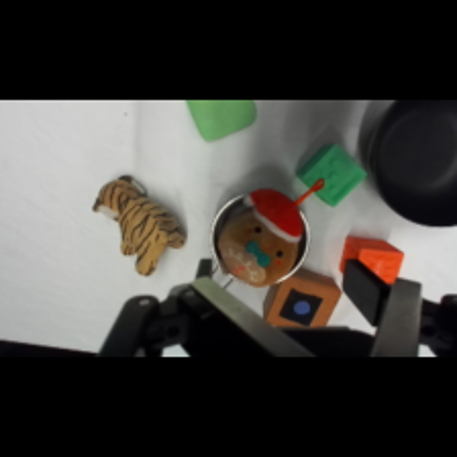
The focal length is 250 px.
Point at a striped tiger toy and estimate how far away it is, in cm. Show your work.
Pixel: (147, 229)
Opposite edges: (105, 186), (162, 252)
Span in pixels = sqrt((162 - 105)**2 + (252 - 186)**2) = 87 px
Actual span ~ 12.0 cm
Depth = focal length * actual span / span in pixels = 250 * 12.0 / 87 = 34.5 cm
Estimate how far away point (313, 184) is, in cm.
28.5
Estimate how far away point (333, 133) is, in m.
0.331
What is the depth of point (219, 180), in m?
0.361
